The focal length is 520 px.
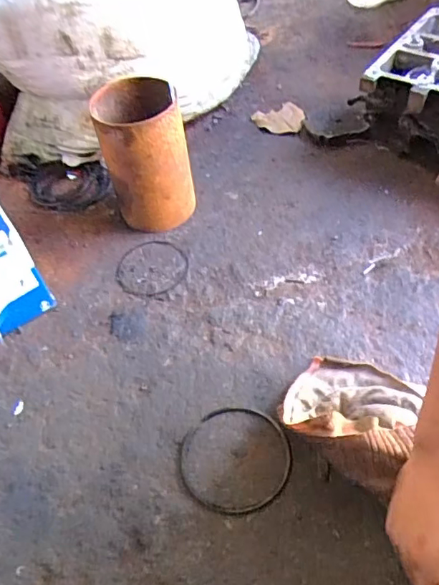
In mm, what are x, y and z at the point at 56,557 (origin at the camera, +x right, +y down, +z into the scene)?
(-135, 220, 431)

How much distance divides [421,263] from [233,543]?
0.38 m

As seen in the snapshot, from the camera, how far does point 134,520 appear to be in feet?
1.45

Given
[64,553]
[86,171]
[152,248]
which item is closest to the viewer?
[64,553]

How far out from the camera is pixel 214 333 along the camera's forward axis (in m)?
0.56

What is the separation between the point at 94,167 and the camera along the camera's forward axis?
29.94 inches

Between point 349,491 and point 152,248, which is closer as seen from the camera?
point 349,491

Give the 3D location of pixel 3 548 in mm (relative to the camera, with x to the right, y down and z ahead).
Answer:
(-182, 216, 438)

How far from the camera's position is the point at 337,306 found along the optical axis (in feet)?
1.87

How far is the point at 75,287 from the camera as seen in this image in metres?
0.62

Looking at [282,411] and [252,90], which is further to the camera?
[252,90]

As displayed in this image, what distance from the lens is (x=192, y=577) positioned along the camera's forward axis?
16.20 inches

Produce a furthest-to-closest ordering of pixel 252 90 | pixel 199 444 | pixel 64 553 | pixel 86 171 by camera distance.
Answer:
pixel 252 90 → pixel 86 171 → pixel 199 444 → pixel 64 553

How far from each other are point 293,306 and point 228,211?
175mm

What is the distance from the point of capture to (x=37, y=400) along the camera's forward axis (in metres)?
0.53

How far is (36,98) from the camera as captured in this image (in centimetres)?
73.2

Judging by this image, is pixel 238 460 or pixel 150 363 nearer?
pixel 238 460

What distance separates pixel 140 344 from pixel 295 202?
0.28 meters

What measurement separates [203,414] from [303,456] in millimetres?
102

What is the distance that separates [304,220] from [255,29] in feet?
1.76

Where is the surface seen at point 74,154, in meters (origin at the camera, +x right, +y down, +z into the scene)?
(-0.214, -0.204, 0.762)

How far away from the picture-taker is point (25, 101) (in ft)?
2.46

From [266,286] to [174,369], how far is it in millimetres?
148
